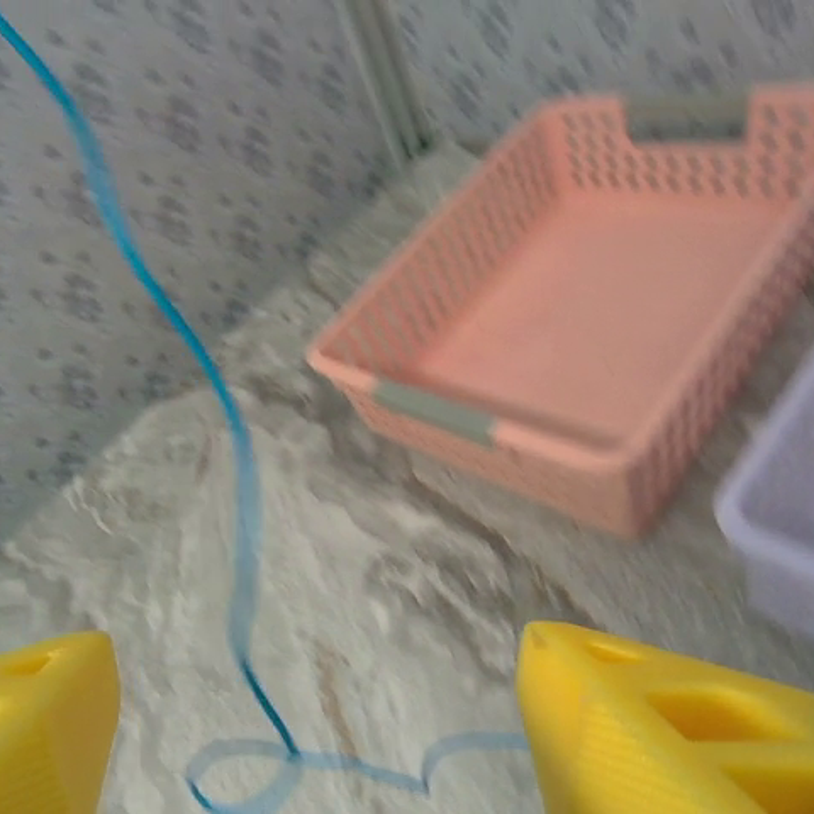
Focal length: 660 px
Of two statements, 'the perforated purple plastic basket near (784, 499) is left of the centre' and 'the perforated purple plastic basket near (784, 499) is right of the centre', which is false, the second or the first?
the first

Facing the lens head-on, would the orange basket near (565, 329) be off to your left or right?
left

